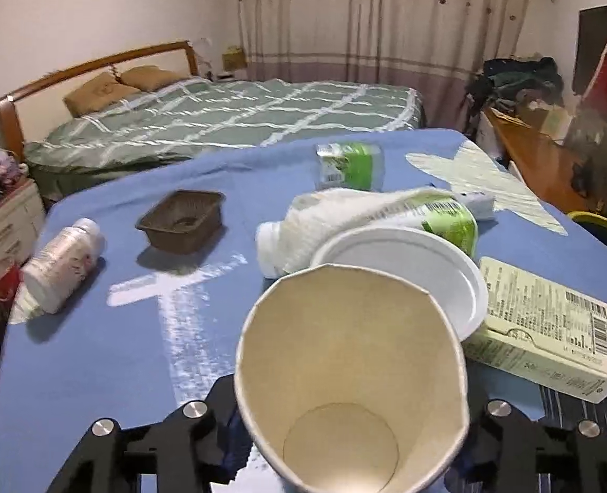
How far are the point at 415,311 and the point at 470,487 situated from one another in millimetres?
101

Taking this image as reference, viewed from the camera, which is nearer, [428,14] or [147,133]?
[147,133]

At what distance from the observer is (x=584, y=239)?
27.2 cm

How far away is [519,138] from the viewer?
125.2cm

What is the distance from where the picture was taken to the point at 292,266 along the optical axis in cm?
20.5

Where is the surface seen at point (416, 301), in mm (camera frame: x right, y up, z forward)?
(37, -18, 101)

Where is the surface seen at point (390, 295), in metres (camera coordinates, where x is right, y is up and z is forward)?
(0.030, -0.017, 0.107)

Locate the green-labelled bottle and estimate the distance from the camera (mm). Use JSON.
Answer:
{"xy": [449, 224], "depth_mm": 194}

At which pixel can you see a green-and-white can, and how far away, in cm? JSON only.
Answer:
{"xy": [350, 164], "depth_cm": 32.4}

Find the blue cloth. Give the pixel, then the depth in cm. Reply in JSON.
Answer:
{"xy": [97, 358], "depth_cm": 17.9}

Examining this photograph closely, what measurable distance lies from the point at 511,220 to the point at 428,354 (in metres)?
0.281

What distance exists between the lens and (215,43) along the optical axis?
283.7 centimetres

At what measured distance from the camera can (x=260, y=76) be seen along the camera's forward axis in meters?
3.056

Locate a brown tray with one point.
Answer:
(182, 226)

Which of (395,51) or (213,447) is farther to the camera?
(395,51)

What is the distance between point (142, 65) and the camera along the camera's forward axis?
82.73 inches

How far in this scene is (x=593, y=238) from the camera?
0.278m

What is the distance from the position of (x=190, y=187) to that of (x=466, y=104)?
2.923 metres

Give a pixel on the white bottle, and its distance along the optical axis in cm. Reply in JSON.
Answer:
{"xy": [62, 266], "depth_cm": 20.8}

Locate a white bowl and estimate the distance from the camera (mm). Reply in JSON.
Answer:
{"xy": [414, 264], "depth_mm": 185}

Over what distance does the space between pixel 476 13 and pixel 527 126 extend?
1468mm

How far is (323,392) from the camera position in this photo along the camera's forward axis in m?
0.128
